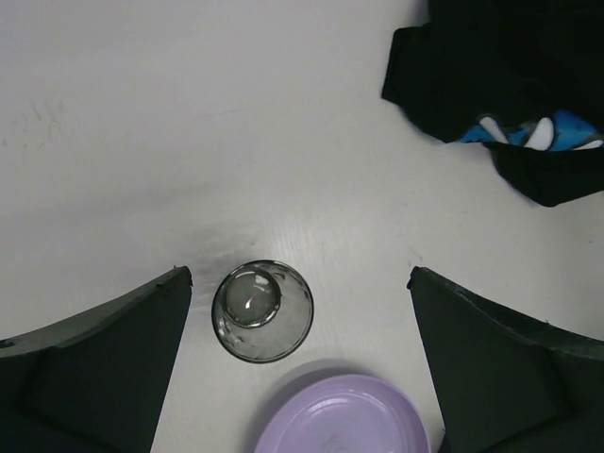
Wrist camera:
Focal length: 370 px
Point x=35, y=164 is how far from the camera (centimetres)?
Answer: About 33.4cm from the camera.
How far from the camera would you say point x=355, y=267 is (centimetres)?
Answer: Looks like 41.1cm.
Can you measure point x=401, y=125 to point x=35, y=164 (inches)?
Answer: The distance is about 14.9in.
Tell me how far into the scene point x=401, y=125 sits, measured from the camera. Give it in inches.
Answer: Somewhere near 17.1in.
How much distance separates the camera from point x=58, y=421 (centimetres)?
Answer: Somewhere near 7.0cm.
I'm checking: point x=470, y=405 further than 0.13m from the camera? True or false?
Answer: false
